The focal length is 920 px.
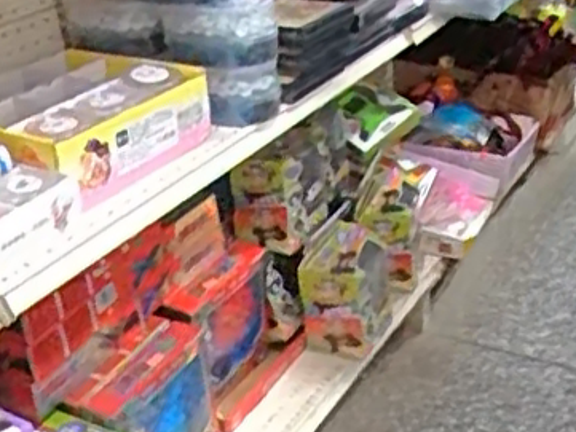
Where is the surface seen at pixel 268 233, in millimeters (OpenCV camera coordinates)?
(-29, 27, 1392)

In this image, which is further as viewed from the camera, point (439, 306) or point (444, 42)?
point (444, 42)

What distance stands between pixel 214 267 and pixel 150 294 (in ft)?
0.371

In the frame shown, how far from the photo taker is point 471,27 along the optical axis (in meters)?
1.975

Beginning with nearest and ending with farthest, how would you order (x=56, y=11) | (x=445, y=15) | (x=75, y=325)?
1. (x=75, y=325)
2. (x=56, y=11)
3. (x=445, y=15)

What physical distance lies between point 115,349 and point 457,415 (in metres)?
0.646

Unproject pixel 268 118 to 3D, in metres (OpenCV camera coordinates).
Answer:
(-0.024, -0.124, 1.164)

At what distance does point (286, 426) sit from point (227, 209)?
1.087 feet

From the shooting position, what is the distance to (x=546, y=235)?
2.116 meters

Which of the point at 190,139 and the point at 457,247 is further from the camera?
the point at 457,247

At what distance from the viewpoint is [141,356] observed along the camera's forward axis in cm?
114.7

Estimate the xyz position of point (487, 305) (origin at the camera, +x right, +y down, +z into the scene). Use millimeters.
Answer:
(398, 178, 1839)

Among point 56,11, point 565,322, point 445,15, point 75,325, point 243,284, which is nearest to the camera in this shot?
point 75,325

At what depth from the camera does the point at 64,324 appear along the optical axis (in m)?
1.064

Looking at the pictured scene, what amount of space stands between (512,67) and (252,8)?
1.057 meters

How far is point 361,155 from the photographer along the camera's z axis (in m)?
1.668

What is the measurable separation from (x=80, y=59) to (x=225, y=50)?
228 mm

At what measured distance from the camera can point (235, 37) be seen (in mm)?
1099

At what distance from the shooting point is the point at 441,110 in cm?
204.4

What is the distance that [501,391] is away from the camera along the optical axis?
62.41 inches

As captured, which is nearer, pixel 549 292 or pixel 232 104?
pixel 232 104

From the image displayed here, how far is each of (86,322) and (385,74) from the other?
4.050 ft

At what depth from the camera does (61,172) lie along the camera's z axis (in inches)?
36.37
